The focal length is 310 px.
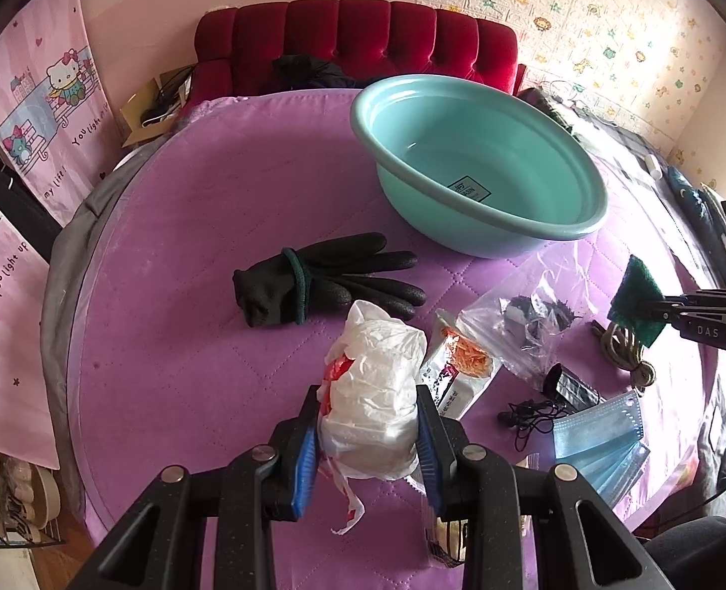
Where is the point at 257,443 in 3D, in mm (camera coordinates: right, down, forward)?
(-77, 106, 196)

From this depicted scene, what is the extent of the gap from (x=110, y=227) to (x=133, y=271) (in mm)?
91

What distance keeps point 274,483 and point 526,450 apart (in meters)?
0.221

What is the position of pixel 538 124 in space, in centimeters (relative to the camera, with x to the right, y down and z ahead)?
(22.0, -22.0, 30.1)

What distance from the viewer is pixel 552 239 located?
188mm

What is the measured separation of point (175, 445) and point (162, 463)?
0.021 meters

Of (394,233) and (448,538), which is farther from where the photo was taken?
(394,233)

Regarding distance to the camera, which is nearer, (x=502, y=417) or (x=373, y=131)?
(x=502, y=417)

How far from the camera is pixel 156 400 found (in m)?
0.199

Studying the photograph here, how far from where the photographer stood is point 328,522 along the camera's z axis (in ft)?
0.564

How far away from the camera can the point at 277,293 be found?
0.686 ft

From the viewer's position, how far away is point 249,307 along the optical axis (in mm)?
197

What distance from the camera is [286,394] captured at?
21.6 cm

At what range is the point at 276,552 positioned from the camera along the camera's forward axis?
156 mm

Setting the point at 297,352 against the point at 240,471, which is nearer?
the point at 240,471

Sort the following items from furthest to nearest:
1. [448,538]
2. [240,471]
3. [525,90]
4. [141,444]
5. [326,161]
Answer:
[525,90]
[326,161]
[141,444]
[448,538]
[240,471]

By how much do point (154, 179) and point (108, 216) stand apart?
7.6cm

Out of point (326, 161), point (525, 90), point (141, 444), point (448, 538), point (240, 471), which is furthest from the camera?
point (525, 90)

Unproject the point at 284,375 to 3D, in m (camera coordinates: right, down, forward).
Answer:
(-0.060, 0.060, 0.222)

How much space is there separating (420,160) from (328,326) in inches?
9.31

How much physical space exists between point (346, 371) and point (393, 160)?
0.162 metres

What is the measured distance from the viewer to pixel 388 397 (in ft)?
0.303

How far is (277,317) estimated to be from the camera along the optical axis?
0.716 feet
